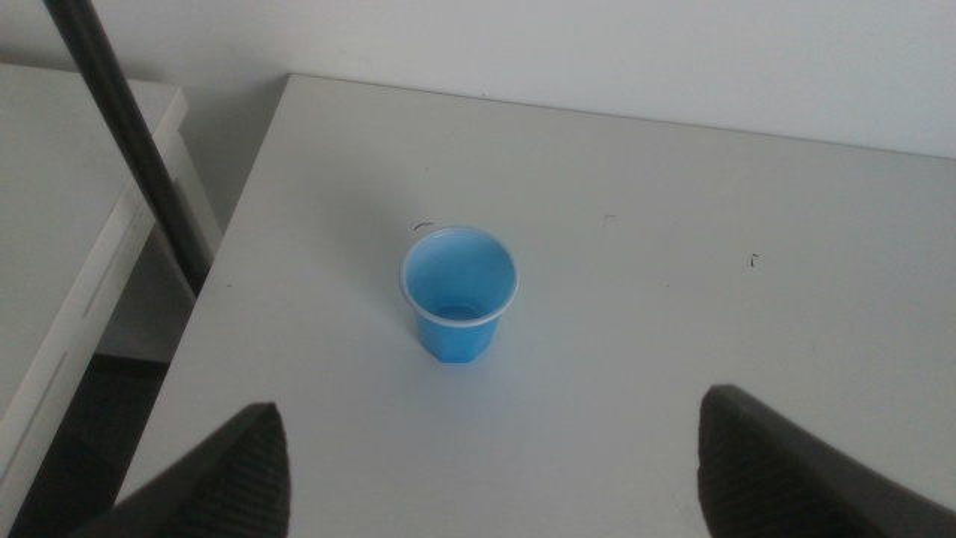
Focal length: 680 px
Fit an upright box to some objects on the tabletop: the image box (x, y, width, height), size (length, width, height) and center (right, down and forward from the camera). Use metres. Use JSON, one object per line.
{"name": "blue plastic cup", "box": [400, 227, 118, 136], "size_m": [0.068, 0.067, 0.080], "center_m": [-0.016, 0.027, 0.440]}

